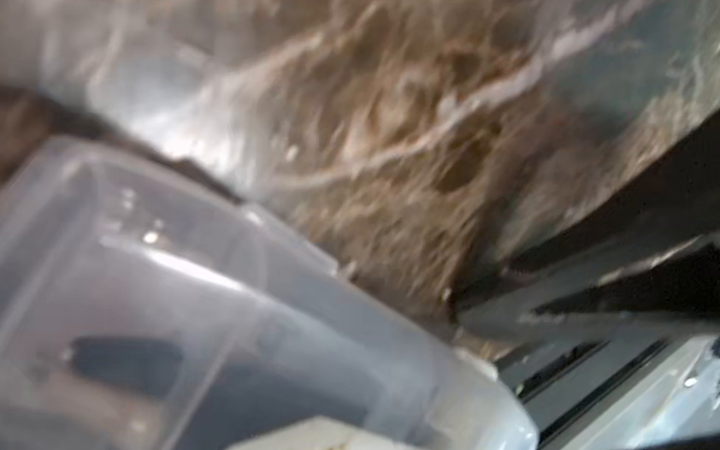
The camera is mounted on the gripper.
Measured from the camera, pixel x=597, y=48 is 5.0 inches away.
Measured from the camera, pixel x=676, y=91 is 6.4 inches away.
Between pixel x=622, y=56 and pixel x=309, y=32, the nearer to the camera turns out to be pixel x=309, y=32.
